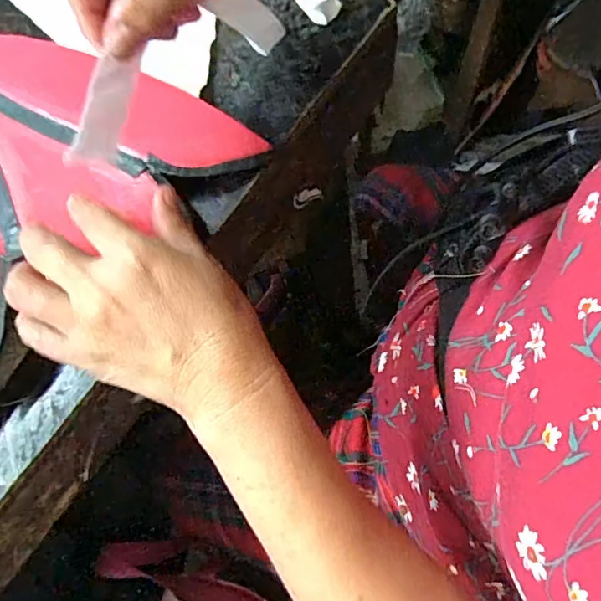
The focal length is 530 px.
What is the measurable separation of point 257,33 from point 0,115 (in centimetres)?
17.3

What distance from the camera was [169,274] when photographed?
0.855ft

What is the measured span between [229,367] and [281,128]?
187 mm

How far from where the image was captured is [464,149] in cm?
113.5

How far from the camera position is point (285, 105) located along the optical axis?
0.374 meters

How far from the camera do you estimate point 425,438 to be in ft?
1.111

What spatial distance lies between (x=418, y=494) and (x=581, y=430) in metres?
0.178

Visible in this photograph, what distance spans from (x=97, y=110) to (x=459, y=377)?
247mm

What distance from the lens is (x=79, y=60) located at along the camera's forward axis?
379 millimetres

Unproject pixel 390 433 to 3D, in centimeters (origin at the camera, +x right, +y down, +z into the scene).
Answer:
(7.0, 10.0, 38.0)

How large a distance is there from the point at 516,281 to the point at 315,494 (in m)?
0.171

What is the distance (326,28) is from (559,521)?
0.348 metres

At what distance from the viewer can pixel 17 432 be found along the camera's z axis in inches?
13.06

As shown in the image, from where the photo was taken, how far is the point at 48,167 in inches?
14.10

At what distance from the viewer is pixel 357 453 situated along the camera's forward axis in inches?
17.29

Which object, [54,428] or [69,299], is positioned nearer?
[69,299]

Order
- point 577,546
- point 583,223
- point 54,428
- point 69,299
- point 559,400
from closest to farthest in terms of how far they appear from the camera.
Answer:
1. point 577,546
2. point 559,400
3. point 583,223
4. point 69,299
5. point 54,428

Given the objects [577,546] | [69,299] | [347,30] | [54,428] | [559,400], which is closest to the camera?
[577,546]

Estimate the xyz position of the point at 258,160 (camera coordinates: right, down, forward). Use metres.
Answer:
(-0.024, -0.090, 0.357)

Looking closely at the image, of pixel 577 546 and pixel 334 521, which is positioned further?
pixel 334 521

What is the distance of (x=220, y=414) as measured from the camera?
0.251m

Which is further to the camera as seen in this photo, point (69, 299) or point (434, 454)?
point (434, 454)

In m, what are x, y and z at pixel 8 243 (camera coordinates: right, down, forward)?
(-0.168, -0.032, 0.338)
